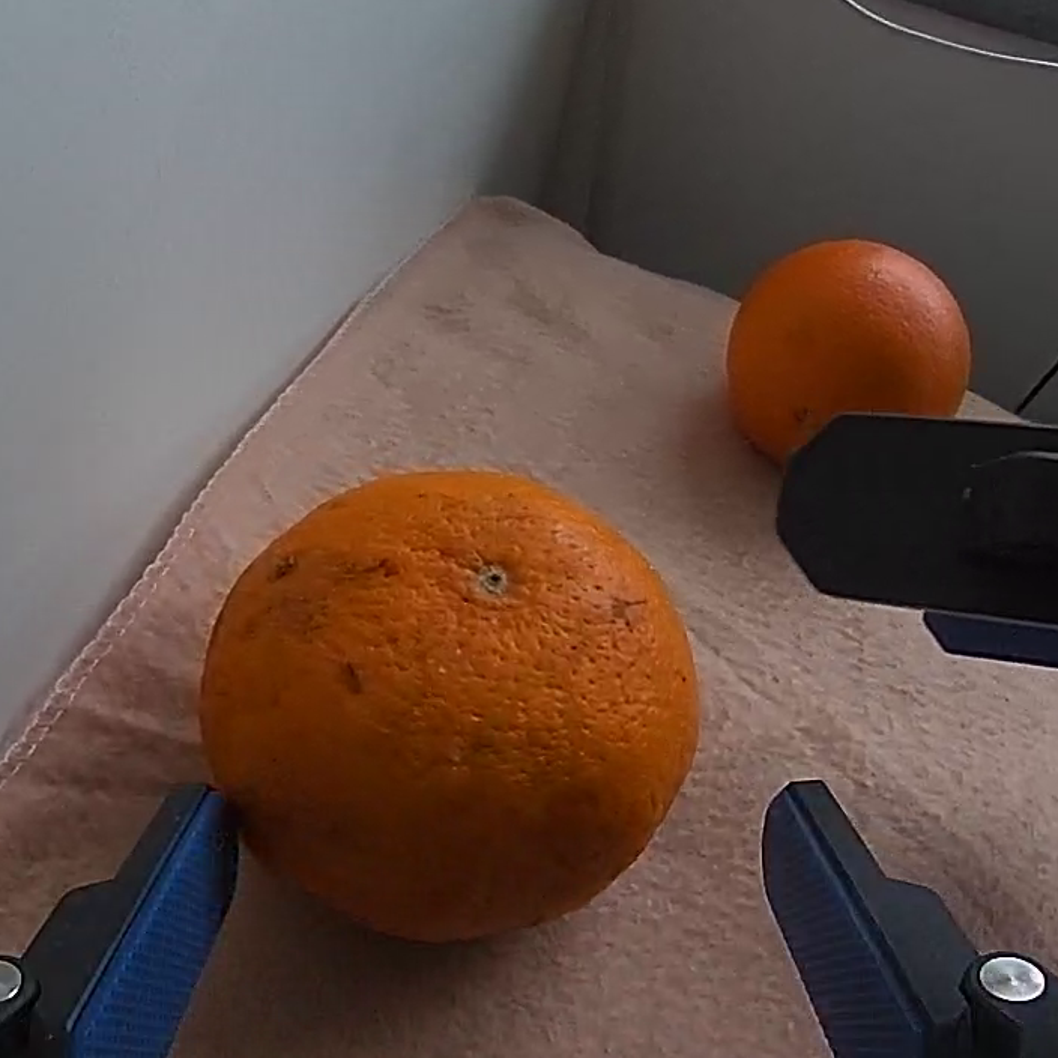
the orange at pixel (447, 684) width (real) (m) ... 0.066
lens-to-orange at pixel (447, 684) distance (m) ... 0.109
